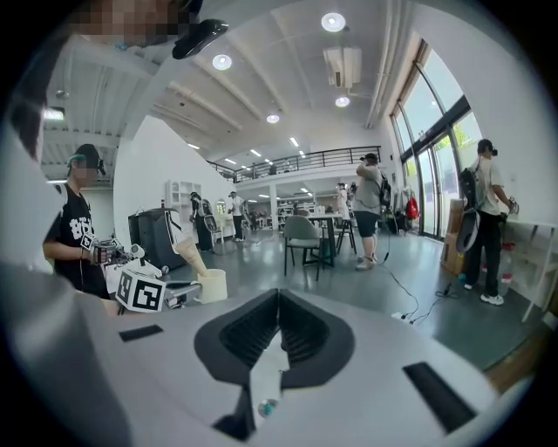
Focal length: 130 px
What's the camera depth reading for point <402, 241>?
1. 273 centimetres
2. 992 centimetres
3. 521 centimetres
4. 1892 centimetres
=> 1. 273 centimetres
Work out which of the cup seen at <209, 284> and point <299, 127> is closer to the camera.
1. point <299, 127>
2. the cup seen at <209, 284>
=> 2. the cup seen at <209, 284>
what depth is point <301, 170> at
1. 296 centimetres
2. 421 centimetres
3. 599 centimetres
4. 208 centimetres
=> 3. 599 centimetres
What's the distance to point <241, 275> from the camera position?
1. 385 centimetres
2. 182 centimetres
=> 2. 182 centimetres
